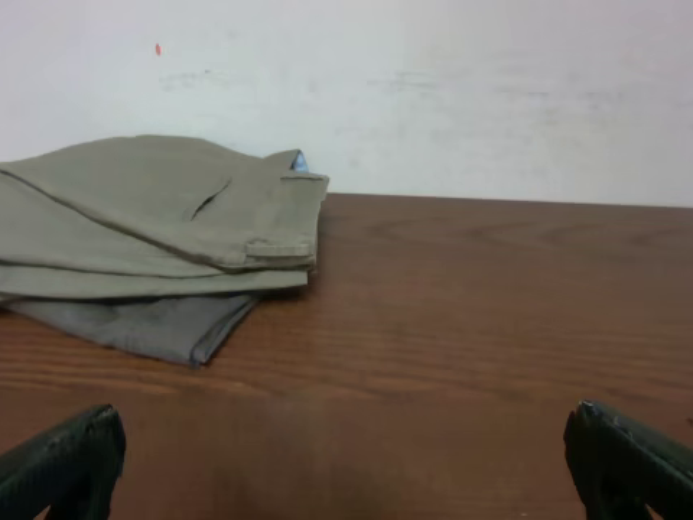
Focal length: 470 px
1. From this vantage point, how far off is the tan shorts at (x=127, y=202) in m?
0.408
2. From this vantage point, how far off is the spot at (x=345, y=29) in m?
0.501
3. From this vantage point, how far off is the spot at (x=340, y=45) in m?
0.508
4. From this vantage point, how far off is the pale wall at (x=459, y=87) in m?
0.536
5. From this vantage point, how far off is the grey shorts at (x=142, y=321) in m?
0.342
